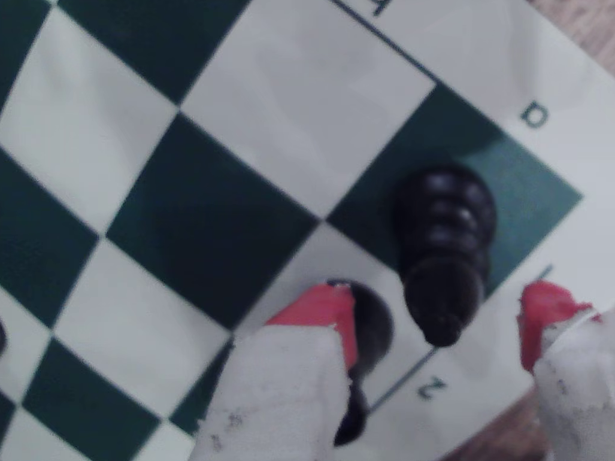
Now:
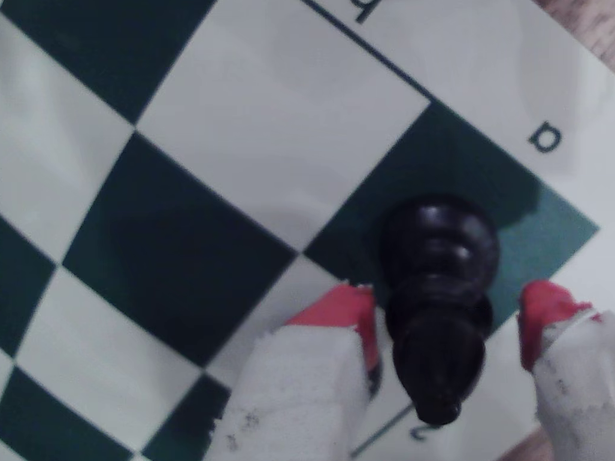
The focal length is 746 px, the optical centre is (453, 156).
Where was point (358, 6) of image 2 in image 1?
[375, 2]
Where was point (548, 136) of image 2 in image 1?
[537, 114]
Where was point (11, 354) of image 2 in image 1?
[49, 325]
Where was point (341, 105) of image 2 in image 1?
[359, 87]
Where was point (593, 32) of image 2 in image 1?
[574, 24]
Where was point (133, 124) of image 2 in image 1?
[178, 105]
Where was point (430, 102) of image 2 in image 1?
[435, 84]
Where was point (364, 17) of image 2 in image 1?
[380, 12]
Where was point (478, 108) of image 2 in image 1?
[477, 89]
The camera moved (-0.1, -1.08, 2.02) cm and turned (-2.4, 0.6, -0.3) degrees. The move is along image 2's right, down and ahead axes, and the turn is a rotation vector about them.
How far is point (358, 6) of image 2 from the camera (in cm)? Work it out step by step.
Match in image 1: (375, 2)
Lens distortion: small
Without the rotation = (375, 2) rotated by (2.4, -0.6, 0.3) degrees = (367, -32)
Parallax in y = -32 - 6 = -38 px
Pixels from centre = -32 - 156 = -188 px
Depth = (focal length * move down - pixels from centre * move ahead) / parallax = (746 * (-1.08) - (-188) * 2.02) / (-38) = (-805.68 - (-379.76)) / (-38) = -425.92 / (-38) = 11.2 cm
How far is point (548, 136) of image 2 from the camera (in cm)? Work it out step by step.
Match in image 1: (537, 114)
Lens distortion: small
Without the rotation = (537, 114) rotated by (2.4, -0.6, 0.3) degrees = (530, 83)
Parallax in y = 83 - 136 = -53 px
Pixels from centre = 83 - 156 = -73 px
Depth = (focal length * move down - pixels from centre * move ahead) / parallax = (746 * (-1.08) - (-73) * 2.02) / (-53) = (-805.68 - (-147.46)) / (-53) = -658.22 / (-53) = 12.4 cm
